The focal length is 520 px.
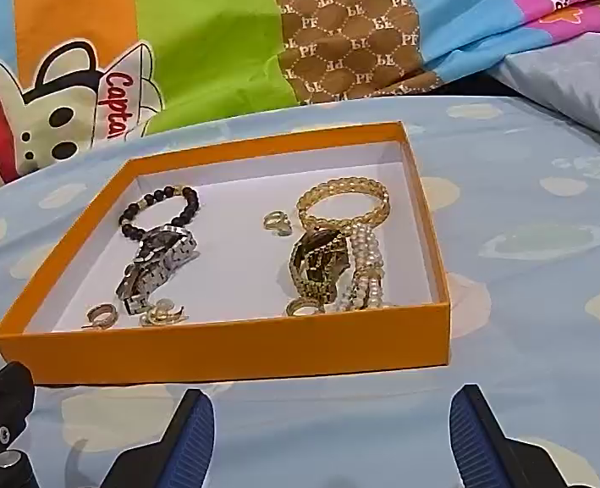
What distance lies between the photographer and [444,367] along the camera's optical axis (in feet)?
0.65

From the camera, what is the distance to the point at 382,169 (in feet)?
1.18

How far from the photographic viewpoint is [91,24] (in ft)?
1.59

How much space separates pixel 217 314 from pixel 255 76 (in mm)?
315

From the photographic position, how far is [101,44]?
0.49 m

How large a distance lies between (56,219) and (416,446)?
0.33 metres

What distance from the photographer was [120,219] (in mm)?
356

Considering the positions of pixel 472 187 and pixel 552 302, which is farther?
pixel 472 187

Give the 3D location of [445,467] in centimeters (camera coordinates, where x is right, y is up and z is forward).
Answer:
(4.8, -7.4, 15.9)

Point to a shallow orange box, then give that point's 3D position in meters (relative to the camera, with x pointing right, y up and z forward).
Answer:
(228, 351), at (-0.029, -0.042, 0.204)

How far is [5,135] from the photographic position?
1.558 feet

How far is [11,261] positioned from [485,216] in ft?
1.05

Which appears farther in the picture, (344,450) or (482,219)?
(482,219)

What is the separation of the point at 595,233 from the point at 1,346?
313 millimetres

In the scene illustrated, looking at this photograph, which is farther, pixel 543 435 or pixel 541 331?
pixel 541 331

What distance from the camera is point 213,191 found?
1.246ft

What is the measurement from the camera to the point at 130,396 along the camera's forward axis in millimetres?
212

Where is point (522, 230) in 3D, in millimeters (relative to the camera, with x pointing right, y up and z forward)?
(123, 8, 271)
